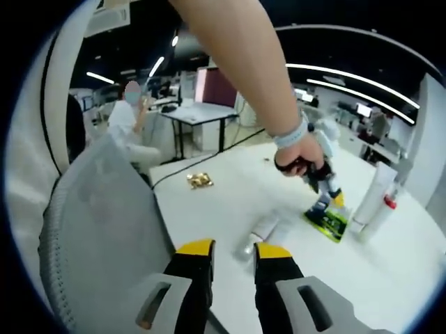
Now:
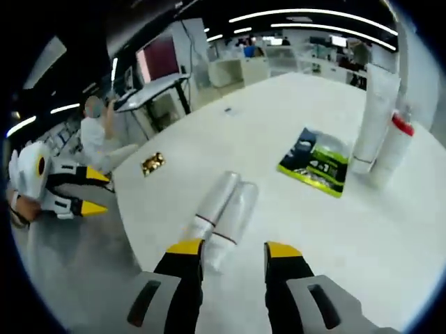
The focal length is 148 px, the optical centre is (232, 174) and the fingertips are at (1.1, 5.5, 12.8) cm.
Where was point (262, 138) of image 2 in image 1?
[292, 192]
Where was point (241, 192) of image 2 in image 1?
[274, 227]
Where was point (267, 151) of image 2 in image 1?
[295, 202]
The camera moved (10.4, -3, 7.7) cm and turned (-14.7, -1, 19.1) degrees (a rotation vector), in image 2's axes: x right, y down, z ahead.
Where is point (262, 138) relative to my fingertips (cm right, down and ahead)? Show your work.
Match in image 1: (292, 192)
Lens distortion: too large to triangulate
Depth ~ 30.4 cm
Right of the camera ~ 6.4 cm
Down from the camera ~ -7.5 cm
Offset = (right, down, depth) - fingertips = (6.4, -7.5, 30.4) - (1.1, 5.5, 12.8) = (5.3, -13.0, 17.6) cm
Between the fingers? no
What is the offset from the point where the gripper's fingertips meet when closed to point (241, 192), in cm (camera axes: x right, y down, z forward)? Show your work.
Match in image 1: (274, 227)
Lens distortion: too large to triangulate
Depth ~ 19.0 cm
Right of the camera = (x - centre x) * depth / focal length = (241 - 232) * 19.0 / 148 = 1.2 cm
Down from the camera = (y - centre y) * depth / focal length = (192 - 174) * 19.0 / 148 = 2.3 cm
Offset = (right, down, depth) - fingertips = (1.2, 2.3, 19.0) - (1.1, 5.5, 12.8) = (0.1, -3.2, 6.2) cm
Between the fingers? no
